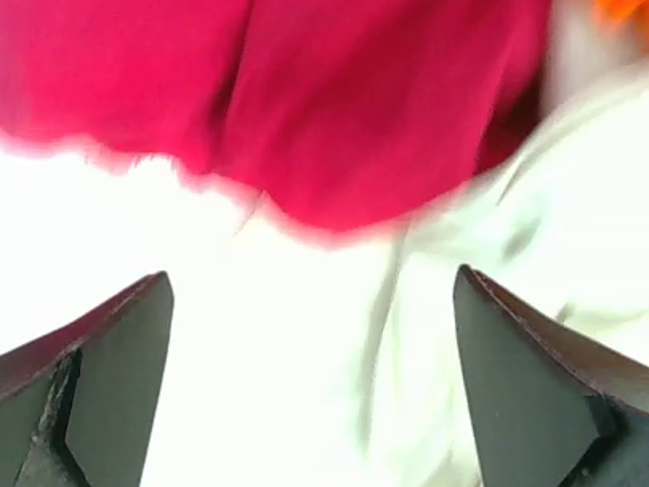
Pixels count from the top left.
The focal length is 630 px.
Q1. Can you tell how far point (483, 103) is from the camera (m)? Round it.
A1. 0.23 m.

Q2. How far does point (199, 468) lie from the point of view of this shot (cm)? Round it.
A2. 38 cm.

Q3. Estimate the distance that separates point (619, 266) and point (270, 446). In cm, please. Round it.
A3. 22 cm.

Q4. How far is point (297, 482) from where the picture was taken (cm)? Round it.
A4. 38 cm.

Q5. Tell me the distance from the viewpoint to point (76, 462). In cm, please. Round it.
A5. 9 cm.

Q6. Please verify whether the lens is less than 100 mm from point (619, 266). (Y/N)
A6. N.

